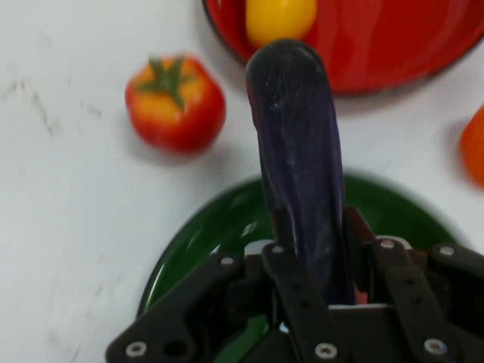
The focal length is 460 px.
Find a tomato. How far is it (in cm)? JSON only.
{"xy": [175, 101], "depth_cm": 29.4}
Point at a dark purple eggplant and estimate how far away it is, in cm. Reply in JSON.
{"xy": [299, 150], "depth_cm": 18.4}
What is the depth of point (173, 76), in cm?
29.7
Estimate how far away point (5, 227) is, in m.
0.337
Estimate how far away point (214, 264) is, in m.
0.145
